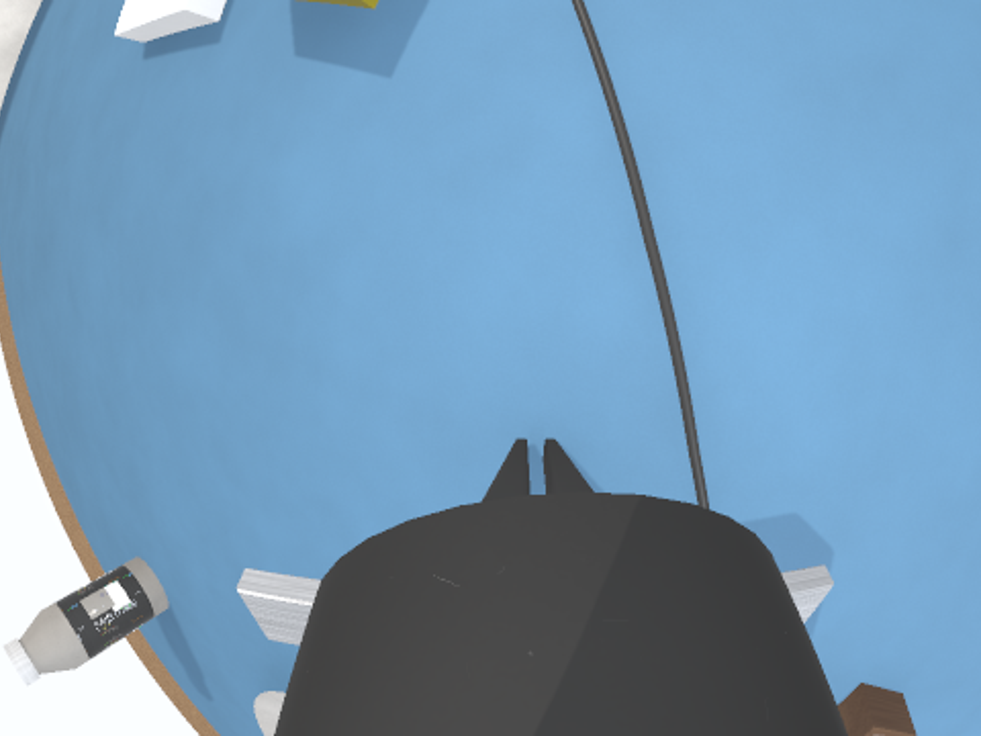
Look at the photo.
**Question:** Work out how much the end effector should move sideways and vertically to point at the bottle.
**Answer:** left: 276mm, then down: 156mm

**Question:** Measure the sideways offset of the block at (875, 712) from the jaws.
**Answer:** right: 115mm

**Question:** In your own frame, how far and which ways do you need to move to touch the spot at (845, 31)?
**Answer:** right: 79mm, then up: 119mm, then forward: 8mm

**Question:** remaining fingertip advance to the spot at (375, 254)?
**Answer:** 33mm

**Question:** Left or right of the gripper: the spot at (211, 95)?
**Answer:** left

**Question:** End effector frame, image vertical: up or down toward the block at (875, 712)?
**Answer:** down

